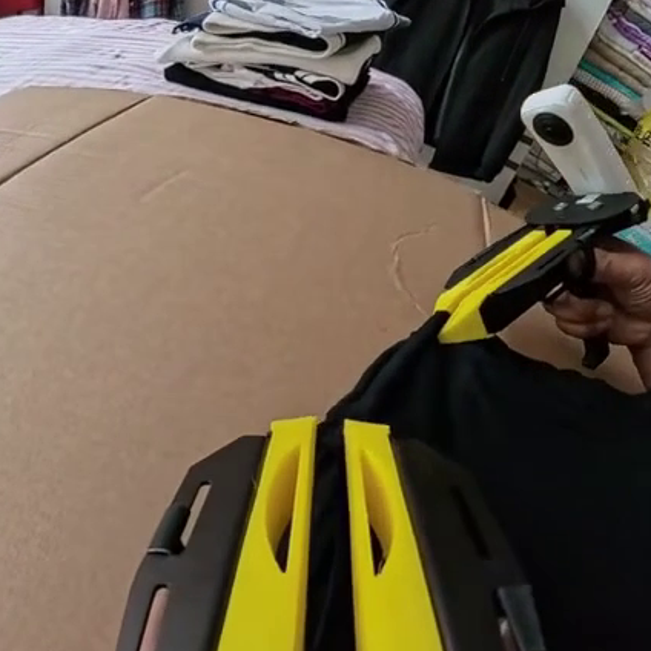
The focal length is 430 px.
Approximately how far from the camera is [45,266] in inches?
11.78

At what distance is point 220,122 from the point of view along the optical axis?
55.4 centimetres

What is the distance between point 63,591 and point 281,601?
0.160 m

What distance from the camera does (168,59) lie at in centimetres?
68.2

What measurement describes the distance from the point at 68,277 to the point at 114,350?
89 mm

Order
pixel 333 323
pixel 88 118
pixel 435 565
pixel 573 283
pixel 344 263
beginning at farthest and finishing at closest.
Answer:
1. pixel 88 118
2. pixel 344 263
3. pixel 333 323
4. pixel 573 283
5. pixel 435 565

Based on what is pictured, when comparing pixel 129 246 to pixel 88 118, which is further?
pixel 88 118

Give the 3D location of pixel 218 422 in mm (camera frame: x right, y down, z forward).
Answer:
(-61, 54, 237)

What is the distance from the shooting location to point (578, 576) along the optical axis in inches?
7.28

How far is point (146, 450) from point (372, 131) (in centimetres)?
65.9

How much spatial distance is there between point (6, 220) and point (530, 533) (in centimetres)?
47.3

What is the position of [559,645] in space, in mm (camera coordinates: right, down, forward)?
(122, 154, 158)

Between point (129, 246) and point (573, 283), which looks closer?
point (573, 283)

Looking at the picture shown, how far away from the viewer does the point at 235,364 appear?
0.270 meters

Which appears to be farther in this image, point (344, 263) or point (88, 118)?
point (88, 118)

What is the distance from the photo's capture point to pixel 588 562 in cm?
19.2

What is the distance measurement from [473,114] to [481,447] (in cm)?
165.9

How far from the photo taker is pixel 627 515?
219 millimetres

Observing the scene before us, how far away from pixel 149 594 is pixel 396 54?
1.839 metres

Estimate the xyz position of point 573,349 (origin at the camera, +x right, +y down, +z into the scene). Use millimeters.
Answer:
(244, 14, 388)

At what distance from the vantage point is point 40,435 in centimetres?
20.5

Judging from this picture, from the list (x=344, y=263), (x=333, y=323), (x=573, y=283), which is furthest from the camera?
(x=344, y=263)

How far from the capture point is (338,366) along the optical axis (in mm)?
291
